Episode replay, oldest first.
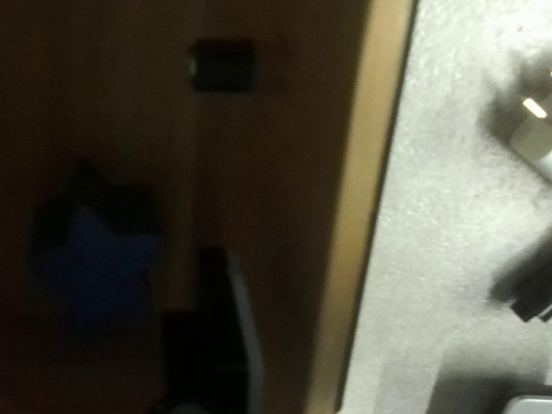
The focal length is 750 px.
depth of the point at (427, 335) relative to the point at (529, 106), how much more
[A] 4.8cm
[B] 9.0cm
A
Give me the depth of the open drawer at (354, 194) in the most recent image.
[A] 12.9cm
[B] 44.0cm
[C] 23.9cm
A
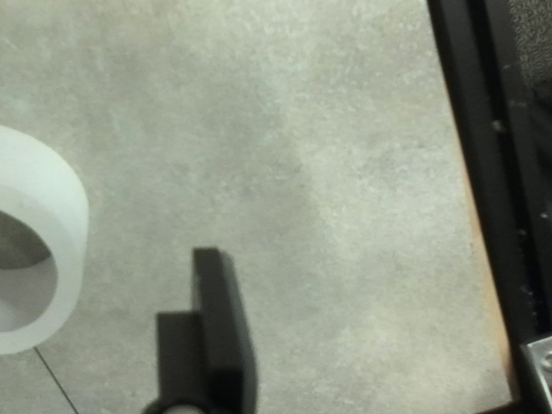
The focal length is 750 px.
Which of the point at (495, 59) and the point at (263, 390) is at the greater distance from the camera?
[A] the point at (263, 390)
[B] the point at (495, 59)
A
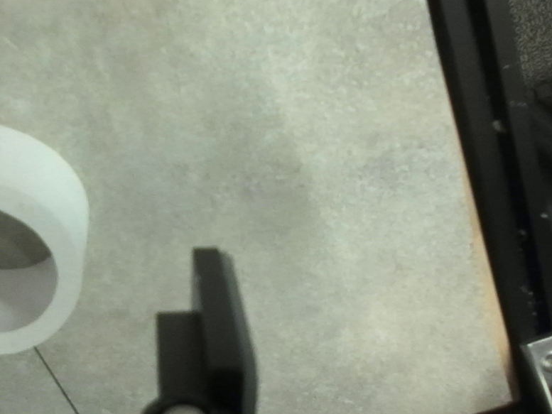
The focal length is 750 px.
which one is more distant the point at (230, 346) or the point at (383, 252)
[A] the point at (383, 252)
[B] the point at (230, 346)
A
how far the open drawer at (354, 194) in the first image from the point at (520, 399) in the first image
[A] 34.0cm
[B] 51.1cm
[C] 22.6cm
C
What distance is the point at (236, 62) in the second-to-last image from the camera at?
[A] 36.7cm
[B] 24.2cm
B
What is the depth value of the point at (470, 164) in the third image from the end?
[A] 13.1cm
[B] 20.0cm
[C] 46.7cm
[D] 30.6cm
D
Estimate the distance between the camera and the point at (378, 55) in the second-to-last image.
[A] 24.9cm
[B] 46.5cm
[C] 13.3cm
A
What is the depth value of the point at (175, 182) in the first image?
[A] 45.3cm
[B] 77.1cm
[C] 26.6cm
C
